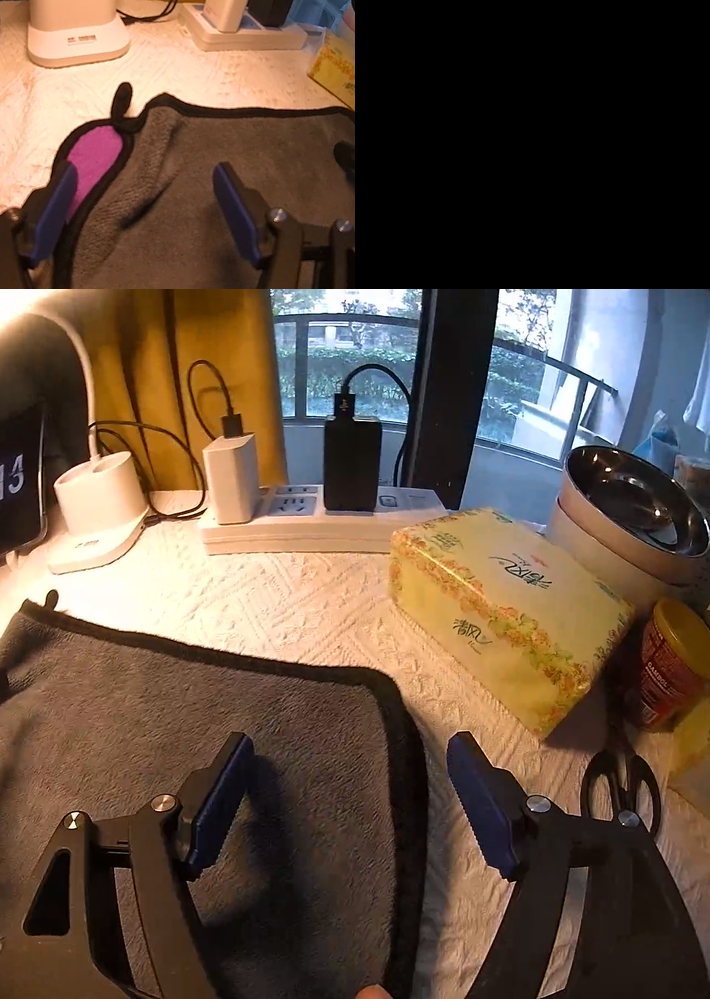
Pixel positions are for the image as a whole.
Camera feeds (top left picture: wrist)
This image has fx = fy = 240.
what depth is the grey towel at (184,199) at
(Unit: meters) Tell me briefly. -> The camera sees the grey towel at (184,199) at a depth of 0.15 metres.
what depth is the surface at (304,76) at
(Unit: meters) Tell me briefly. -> The camera sees the surface at (304,76) at a depth of 0.28 metres.
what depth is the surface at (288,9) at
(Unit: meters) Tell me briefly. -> The camera sees the surface at (288,9) at a depth of 0.26 metres.
